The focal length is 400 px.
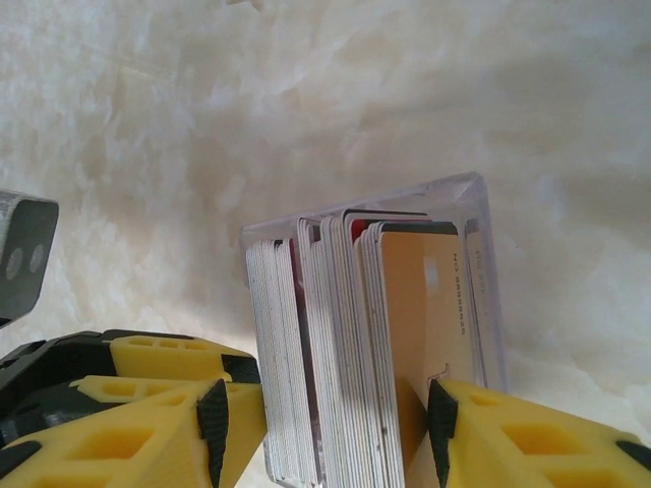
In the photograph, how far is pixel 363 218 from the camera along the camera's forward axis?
0.100 metres

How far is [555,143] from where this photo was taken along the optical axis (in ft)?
0.456

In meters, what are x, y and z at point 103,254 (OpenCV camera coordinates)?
(-0.172, 0.005, 0.307)

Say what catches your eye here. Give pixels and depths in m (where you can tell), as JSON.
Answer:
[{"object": "clear case", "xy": [477, 198]}, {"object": "tan card", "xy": [422, 305], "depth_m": 0.104}]

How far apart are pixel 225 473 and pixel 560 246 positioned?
0.442ft

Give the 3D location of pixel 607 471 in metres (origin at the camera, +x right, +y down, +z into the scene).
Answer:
(0.040, 0.032, 0.056)

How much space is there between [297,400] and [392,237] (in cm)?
6.8

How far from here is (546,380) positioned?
14.4 cm

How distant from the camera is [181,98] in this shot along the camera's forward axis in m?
0.247

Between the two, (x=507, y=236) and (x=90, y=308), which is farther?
(x=90, y=308)

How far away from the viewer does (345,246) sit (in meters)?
0.099

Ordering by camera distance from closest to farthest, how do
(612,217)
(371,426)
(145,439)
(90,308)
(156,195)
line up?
(145,439) < (371,426) < (612,217) < (156,195) < (90,308)

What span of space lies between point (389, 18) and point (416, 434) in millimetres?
161

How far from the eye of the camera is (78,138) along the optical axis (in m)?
0.320

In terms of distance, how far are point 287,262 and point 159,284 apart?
178 millimetres

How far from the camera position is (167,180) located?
0.259 metres

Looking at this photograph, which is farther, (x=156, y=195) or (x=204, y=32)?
(x=156, y=195)

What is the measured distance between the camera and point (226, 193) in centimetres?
23.0
